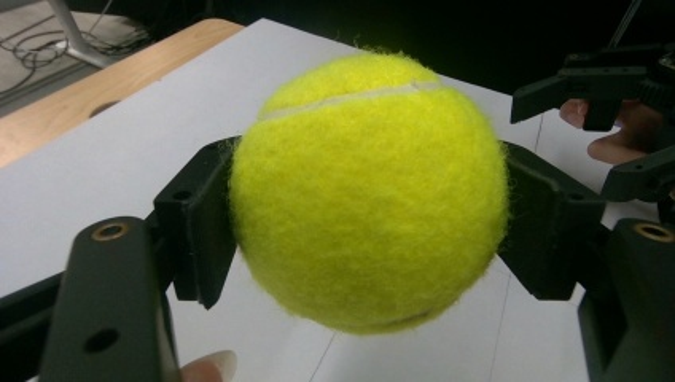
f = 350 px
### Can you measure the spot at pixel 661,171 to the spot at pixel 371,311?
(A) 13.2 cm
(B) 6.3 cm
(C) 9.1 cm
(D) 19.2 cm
D

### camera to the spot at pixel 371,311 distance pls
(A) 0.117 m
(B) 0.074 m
B

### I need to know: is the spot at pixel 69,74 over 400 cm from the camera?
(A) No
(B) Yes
A

